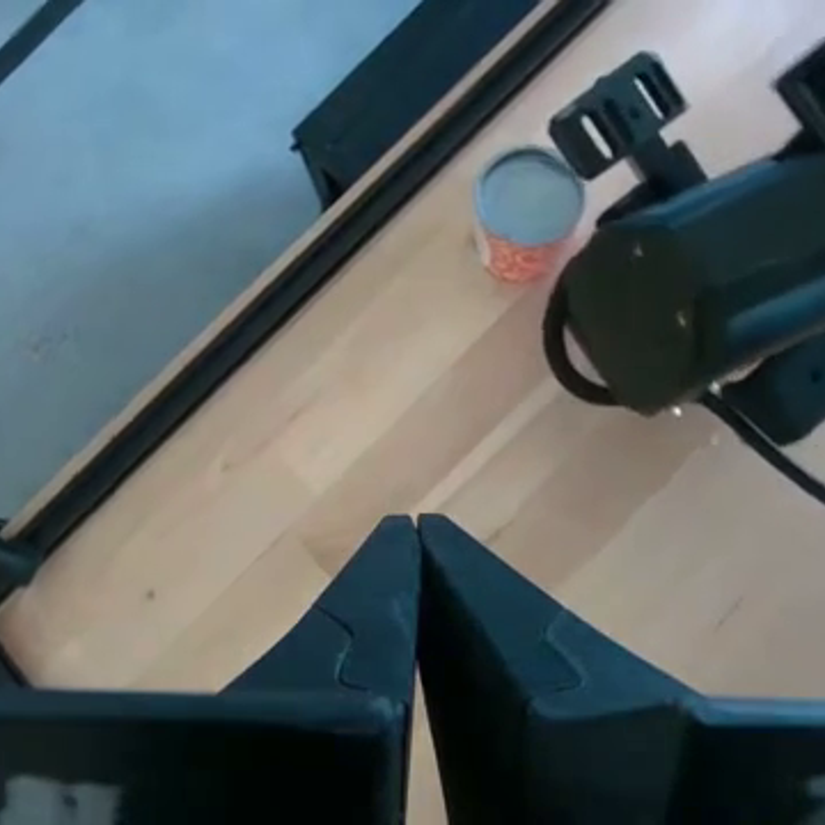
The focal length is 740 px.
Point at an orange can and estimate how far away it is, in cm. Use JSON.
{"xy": [530, 191], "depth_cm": 43.2}
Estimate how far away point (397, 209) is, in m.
0.501
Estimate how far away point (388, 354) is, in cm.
48.3
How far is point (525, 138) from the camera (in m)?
0.495
